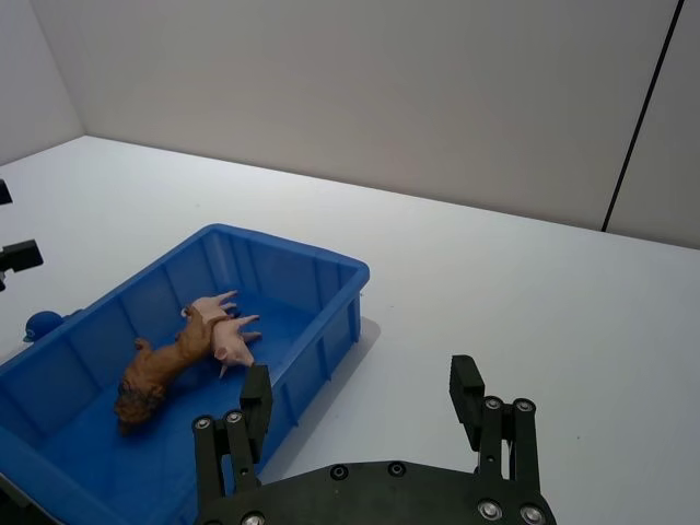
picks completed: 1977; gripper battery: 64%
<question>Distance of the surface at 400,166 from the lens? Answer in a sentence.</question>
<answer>I'd estimate 23.0 inches.</answer>
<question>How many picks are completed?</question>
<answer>1977 picks</answer>
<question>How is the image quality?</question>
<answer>fairly clear, slightly dim</answer>
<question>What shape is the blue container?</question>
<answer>It is a rectangular, open-topped bin with rounded corners.</answer>
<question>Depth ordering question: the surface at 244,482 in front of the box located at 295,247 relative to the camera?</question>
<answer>yes</answer>
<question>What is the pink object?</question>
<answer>a toy pig</answer>
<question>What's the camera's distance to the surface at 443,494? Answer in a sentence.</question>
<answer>I'd estimate 4.1 inches.</answer>
